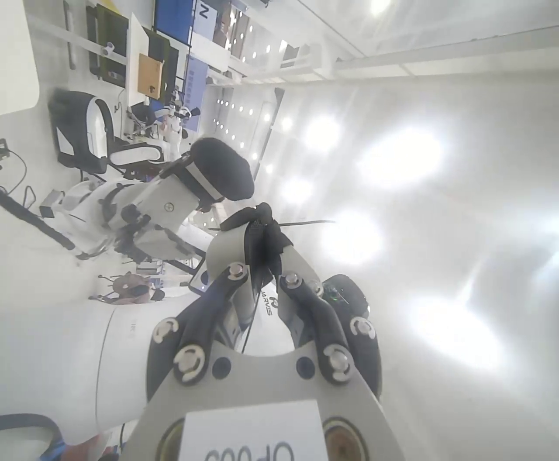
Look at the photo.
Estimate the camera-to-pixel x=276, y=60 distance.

approx. 4.56 meters

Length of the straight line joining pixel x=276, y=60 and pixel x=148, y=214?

approx. 5.88 meters

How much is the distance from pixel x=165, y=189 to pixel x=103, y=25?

approx. 2.95 meters

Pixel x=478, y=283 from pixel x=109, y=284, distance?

approx. 4.77 meters

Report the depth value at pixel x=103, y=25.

approx. 1.88 meters

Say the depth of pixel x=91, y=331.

approx. 0.30 meters

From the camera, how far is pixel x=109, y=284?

approx. 3.28 meters

